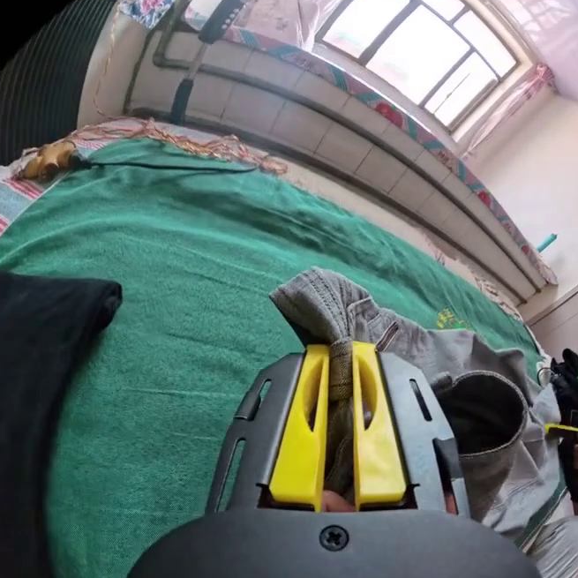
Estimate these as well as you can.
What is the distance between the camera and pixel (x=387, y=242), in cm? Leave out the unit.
66.7
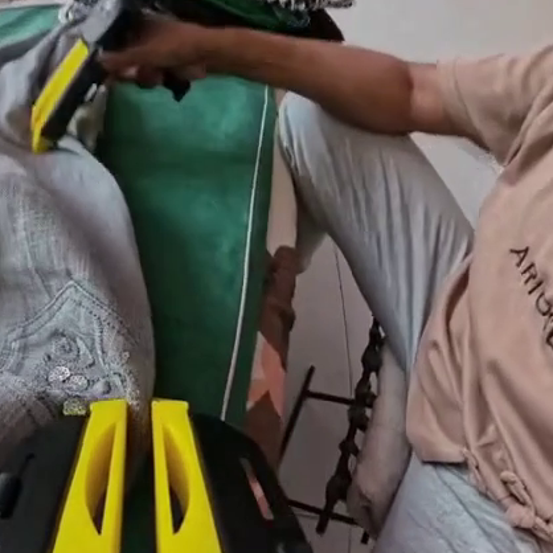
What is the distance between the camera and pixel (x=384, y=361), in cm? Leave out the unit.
64.5
